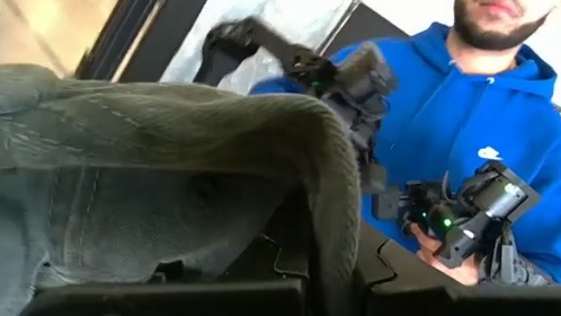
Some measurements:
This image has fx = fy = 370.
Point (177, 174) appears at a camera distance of 12cm.
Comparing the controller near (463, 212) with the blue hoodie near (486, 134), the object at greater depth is the blue hoodie.
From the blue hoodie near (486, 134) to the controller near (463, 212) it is 28cm.
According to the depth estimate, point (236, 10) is 233cm from the camera.
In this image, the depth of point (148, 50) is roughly 232cm.
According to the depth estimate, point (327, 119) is 9cm from the camera.
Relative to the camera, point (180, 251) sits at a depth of 12cm.
